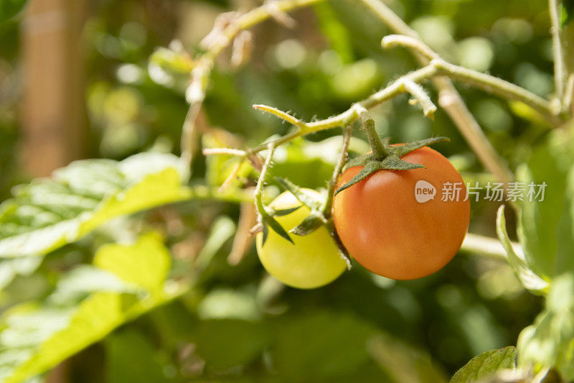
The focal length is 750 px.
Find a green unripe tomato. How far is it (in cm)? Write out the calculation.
Pixel: (304, 251)
Edge pixels: (272, 202), (321, 285)
Apparent size = √((321 − 272)² + (285 − 202)²) = 96 px
Physical size ≈ 2.4 cm
Depth = focal length × physical size / apparent size = 750 × 2.4 / 96 = 18.8 cm
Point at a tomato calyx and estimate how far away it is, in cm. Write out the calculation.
Pixel: (387, 159)
Edge pixels: (335, 191), (447, 138)
Apparent size = √((447 − 335)² + (191 − 138)²) = 124 px
Physical size ≈ 2.8 cm
Depth = focal length × physical size / apparent size = 750 × 2.8 / 124 = 16.9 cm
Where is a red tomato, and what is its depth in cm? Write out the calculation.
Pixel: (403, 218)
Edge pixels: (341, 238), (465, 195)
Apparent size = √((465 − 341)² + (238 − 195)²) = 131 px
Physical size ≈ 2.9 cm
Depth = focal length × physical size / apparent size = 750 × 2.9 / 131 = 16.6 cm
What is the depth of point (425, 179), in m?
0.165
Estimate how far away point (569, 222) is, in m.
0.175
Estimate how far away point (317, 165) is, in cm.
22.7
